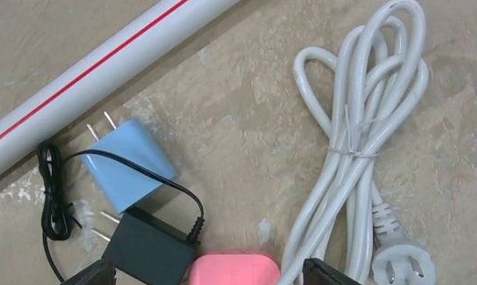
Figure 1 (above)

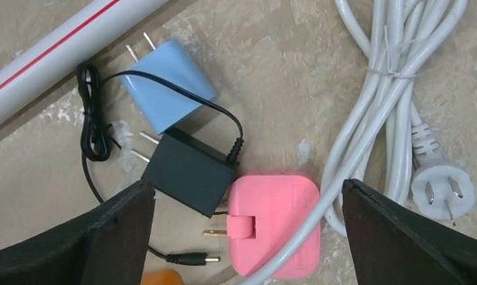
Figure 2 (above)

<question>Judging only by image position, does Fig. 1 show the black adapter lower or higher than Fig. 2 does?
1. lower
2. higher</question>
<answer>1</answer>
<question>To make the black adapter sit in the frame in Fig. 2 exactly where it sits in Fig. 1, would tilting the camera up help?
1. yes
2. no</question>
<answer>1</answer>
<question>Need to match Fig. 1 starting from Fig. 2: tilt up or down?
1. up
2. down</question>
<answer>1</answer>
